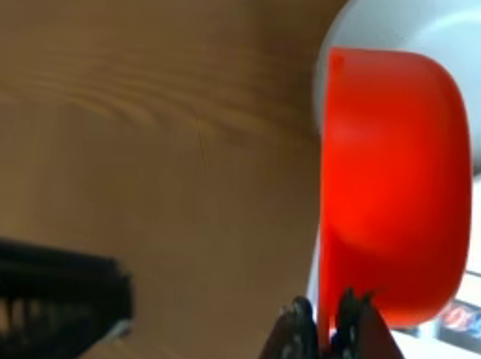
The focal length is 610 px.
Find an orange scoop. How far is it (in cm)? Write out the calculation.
Pixel: (397, 133)
Edges: (323, 192), (471, 195)
Span in pixels = √((471 − 323)² + (195 − 192)²) = 148 px
True span ≈ 2.7 cm
Depth = focal length × true span / span in pixels = 610 × 2.7 / 148 = 11.1 cm
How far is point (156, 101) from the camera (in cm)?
50.8
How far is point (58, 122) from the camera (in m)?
0.582
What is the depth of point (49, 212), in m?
0.553
